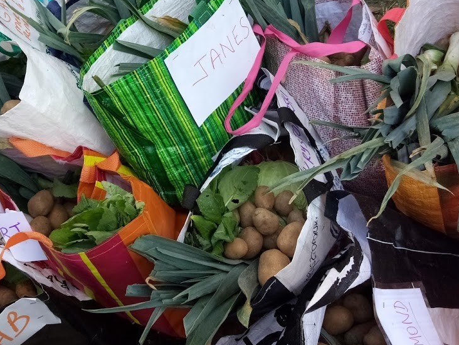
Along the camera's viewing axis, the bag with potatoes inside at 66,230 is 127 cm out.
